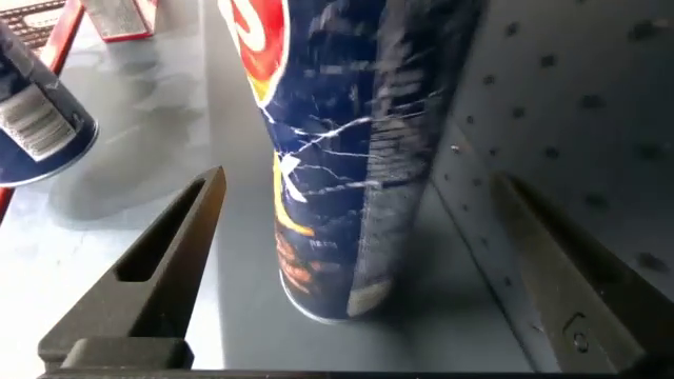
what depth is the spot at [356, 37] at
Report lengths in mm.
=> About 72 mm.
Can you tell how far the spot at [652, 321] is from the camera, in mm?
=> About 67 mm.
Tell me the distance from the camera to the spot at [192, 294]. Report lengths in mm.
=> About 93 mm.
